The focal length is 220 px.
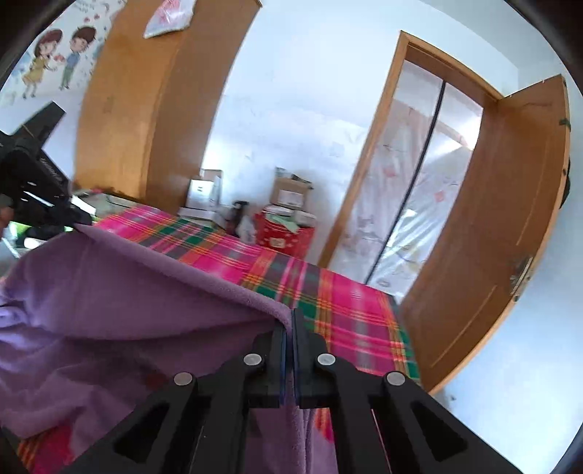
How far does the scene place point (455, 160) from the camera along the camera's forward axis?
1.231 metres

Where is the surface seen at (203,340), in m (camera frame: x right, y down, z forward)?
(-0.058, 0.058, 0.137)

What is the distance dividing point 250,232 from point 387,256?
1.076 metres

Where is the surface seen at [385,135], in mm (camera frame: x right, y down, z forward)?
(666, -827, 1282)

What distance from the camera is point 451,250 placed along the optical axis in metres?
1.195

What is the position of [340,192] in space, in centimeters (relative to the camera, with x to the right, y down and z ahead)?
(30.8, -37.4, 126.7)

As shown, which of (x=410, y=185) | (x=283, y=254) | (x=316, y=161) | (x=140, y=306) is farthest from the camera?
(x=410, y=185)

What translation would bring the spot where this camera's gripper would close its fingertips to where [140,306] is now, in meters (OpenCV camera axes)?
(-0.106, -0.001, 0.001)

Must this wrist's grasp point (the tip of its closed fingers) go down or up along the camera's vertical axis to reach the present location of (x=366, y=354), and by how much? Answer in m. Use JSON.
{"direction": "down", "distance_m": 0.123}

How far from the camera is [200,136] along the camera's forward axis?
1.156 meters

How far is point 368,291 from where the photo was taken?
1.632ft

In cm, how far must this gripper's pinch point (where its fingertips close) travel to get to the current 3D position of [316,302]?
29.0

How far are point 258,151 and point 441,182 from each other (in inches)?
52.60

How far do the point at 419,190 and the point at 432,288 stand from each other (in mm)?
716

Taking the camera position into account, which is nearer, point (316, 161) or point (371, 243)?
point (316, 161)

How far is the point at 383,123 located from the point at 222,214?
1128 mm

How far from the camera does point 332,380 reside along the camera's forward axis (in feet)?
0.216

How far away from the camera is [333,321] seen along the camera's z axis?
37.4 centimetres

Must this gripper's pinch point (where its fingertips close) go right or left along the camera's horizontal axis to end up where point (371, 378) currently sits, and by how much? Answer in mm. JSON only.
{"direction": "right", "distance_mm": 28}

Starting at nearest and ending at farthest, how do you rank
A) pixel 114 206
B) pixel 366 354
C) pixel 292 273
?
pixel 366 354 < pixel 292 273 < pixel 114 206

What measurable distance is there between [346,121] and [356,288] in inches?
40.99

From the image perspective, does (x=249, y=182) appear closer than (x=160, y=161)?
No

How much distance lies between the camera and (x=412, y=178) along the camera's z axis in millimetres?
1371

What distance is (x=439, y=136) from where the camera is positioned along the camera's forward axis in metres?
1.190

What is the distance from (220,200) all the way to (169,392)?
4.905ft

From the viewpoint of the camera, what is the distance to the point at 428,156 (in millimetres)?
1273

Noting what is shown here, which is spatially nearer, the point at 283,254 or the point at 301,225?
the point at 283,254
